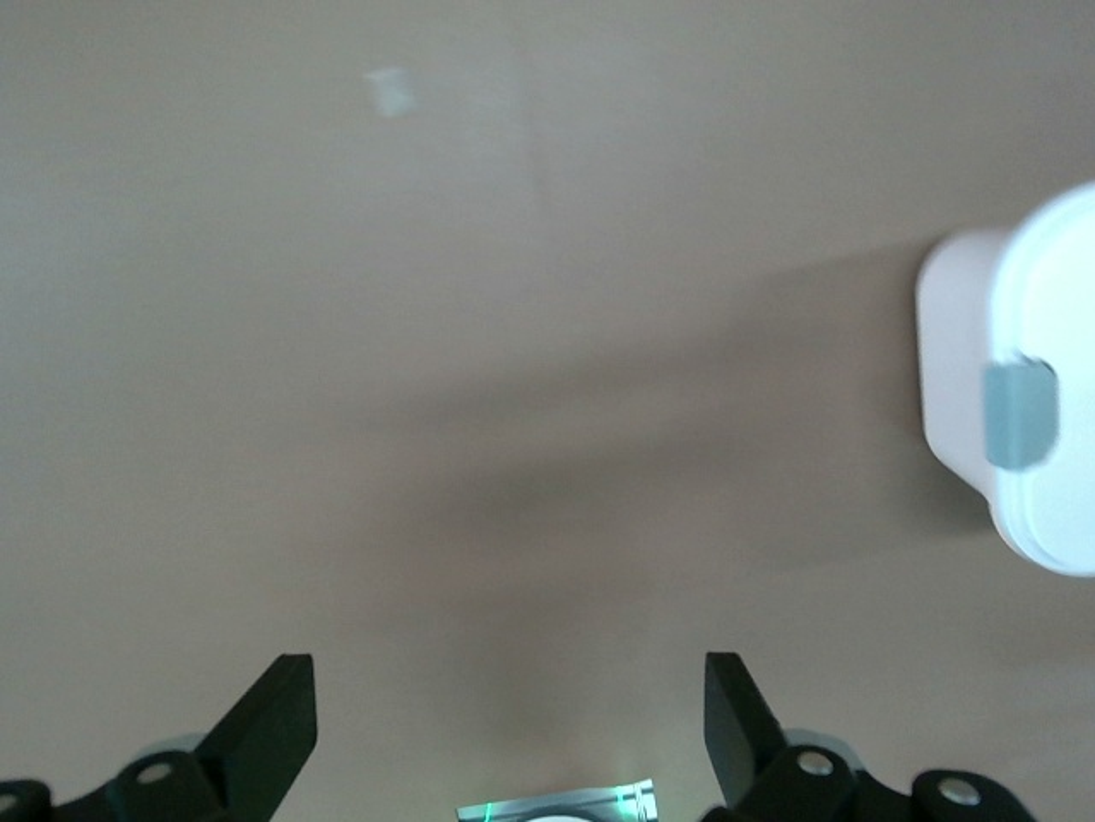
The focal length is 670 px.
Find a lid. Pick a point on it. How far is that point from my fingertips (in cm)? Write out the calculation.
Where the fingertips would meet: at (511, 669), depth ≈ 16.4 cm
Lid: at (1039, 381), depth ≈ 38.4 cm
Forward = object depth - fingertip depth = 38.4 - 16.4 = 22.0 cm
Right of the fingertips ≈ 29.4 cm
Down from the fingertips ≈ -8.4 cm
Total distance = √(forward² + right² + down²) = √(22.0² + 29.4² + (-8.4)²) = 37.7 cm
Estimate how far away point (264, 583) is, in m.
0.57
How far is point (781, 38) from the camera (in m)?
0.46
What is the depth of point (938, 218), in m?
0.49
